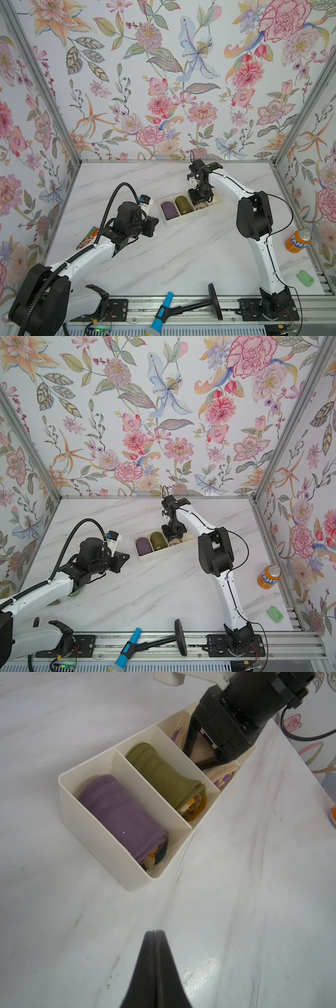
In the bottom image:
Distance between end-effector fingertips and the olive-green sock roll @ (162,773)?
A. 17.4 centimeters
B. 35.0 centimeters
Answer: A
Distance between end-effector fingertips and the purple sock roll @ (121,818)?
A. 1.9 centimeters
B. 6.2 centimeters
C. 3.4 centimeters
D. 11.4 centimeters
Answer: D
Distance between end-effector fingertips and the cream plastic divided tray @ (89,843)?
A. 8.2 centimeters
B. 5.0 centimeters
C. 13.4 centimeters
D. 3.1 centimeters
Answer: C
